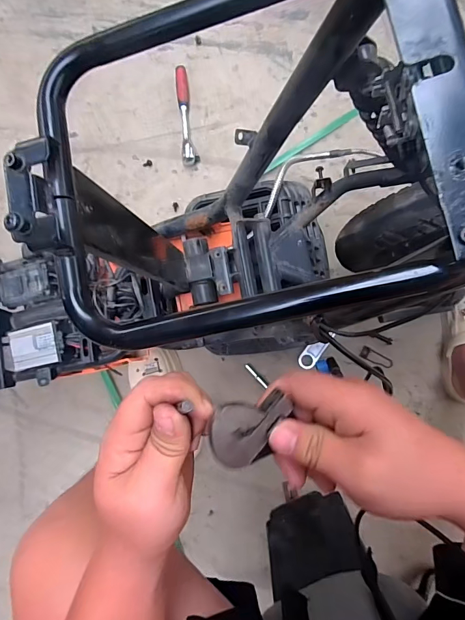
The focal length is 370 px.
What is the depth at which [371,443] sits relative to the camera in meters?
0.21

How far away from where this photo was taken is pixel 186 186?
2.949 ft

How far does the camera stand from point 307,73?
1.032 ft

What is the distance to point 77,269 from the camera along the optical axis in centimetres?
25.6

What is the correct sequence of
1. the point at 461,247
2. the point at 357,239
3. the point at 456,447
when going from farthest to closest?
the point at 357,239 → the point at 456,447 → the point at 461,247

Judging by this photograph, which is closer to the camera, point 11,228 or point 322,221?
point 11,228

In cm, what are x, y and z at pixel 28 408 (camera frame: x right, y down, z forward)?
(-48.2, 23.2, 91.8)

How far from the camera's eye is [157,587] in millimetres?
270

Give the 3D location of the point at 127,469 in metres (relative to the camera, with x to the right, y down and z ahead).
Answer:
(-0.063, 0.095, 0.232)

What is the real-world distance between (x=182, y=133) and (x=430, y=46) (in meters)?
0.79

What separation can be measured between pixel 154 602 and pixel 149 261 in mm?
441

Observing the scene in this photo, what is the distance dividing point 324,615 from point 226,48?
1105 mm

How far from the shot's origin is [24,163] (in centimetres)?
24.4

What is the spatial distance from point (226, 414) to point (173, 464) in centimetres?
4.3

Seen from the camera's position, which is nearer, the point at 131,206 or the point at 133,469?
the point at 133,469

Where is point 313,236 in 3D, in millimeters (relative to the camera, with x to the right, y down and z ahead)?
(152, -138, 684)

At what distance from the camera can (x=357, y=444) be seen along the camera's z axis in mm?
215

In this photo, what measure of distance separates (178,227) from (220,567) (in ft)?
2.39

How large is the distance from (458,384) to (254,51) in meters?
0.88

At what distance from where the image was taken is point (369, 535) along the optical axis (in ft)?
2.62

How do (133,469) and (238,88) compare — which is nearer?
(133,469)

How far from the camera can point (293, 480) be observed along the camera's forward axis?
0.25 m

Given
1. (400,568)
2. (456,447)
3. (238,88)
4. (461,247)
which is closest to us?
(461,247)
